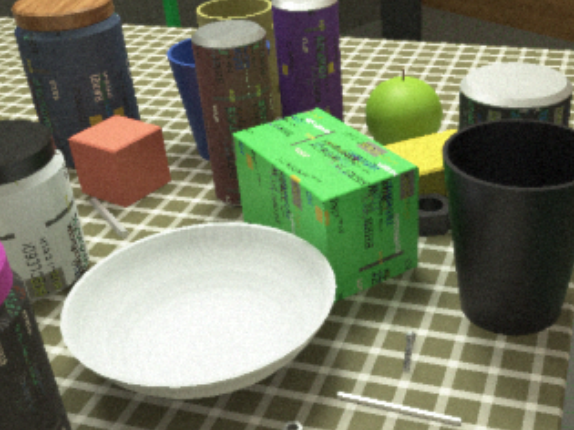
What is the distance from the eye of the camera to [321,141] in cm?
53.6

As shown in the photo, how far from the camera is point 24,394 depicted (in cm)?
32.1

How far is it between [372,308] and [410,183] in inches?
3.28

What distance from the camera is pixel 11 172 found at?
19.41 inches

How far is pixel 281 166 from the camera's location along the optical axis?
0.51 metres

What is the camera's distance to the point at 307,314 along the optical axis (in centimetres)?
47.0

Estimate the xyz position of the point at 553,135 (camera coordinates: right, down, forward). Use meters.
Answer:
(0.159, -0.048, 0.463)

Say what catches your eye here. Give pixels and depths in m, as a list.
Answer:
- nut [432, 215]: 0.556 m
- can [232, 93]: 0.571 m

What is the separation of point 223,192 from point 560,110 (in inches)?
10.23

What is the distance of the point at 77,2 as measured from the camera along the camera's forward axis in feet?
2.15

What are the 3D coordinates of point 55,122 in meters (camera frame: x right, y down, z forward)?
(-0.191, -0.076, 0.681)

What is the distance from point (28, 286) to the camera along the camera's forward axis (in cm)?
52.7

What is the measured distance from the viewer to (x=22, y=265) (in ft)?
1.70
